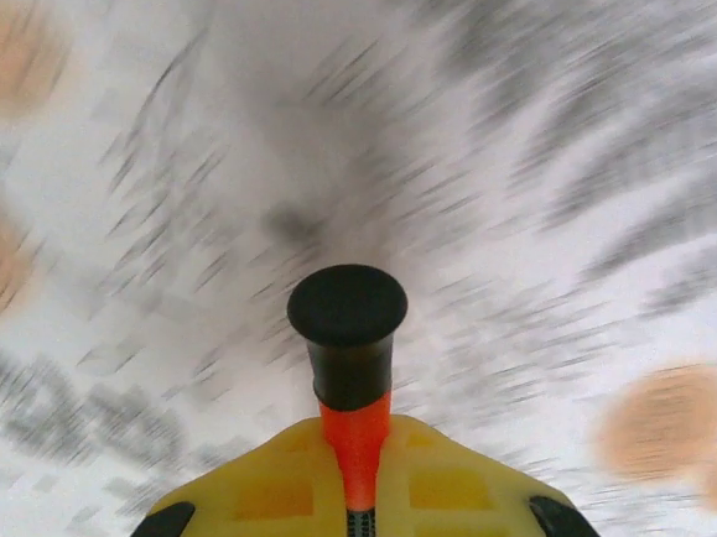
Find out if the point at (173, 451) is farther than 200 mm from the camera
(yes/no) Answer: no
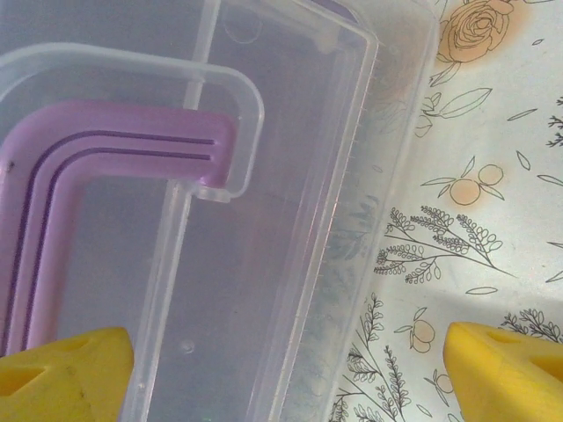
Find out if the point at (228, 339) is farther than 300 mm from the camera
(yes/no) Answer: no
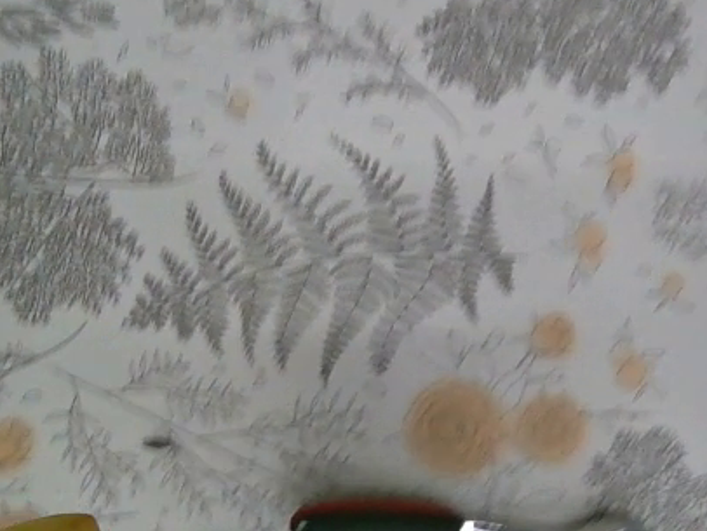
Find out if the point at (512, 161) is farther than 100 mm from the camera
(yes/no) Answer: yes
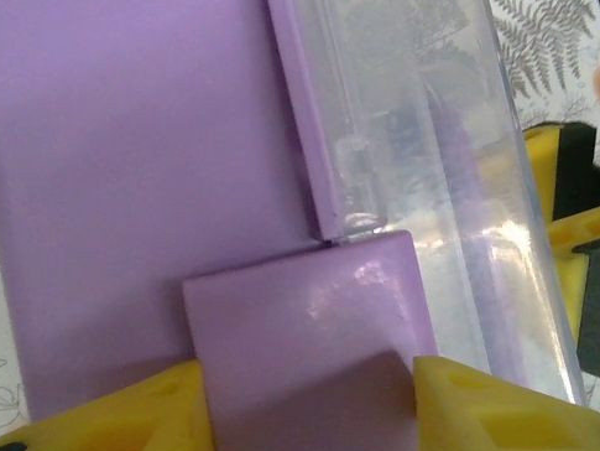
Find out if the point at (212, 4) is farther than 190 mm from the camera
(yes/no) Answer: no
